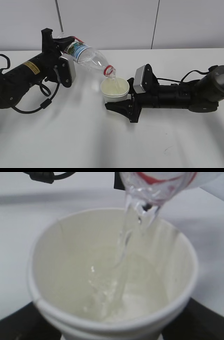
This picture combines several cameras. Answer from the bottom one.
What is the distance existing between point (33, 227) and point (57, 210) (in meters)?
0.081

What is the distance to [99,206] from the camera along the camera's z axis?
417 millimetres

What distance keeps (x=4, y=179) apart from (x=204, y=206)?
1.973ft

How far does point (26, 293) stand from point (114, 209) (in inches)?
6.21

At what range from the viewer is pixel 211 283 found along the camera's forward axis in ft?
0.750

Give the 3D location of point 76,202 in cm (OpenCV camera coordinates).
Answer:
(-9.1, -11.8, 42.9)

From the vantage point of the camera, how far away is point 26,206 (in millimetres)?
395

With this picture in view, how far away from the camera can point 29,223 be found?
33.3 cm

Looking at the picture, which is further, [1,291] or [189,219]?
[189,219]

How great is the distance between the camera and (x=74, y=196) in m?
0.461

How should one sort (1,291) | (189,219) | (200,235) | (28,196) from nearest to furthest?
(1,291) → (200,235) → (189,219) → (28,196)

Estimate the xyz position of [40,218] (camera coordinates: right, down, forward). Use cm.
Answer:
(-14.8, -6.5, 35.4)

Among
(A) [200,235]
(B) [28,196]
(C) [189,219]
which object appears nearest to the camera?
(A) [200,235]

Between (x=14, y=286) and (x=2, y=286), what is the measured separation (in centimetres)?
1.4

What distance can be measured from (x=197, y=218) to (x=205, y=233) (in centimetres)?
6.9

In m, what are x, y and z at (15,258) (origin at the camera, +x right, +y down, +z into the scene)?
(-0.142, 0.013, 0.251)

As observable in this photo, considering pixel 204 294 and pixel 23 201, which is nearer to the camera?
pixel 204 294

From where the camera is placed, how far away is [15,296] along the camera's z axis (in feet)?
0.654

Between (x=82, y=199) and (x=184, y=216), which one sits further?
(x=82, y=199)

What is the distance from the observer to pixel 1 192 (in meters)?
0.460

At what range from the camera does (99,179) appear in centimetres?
59.1

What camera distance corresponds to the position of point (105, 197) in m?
0.465

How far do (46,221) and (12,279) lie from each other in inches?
6.18
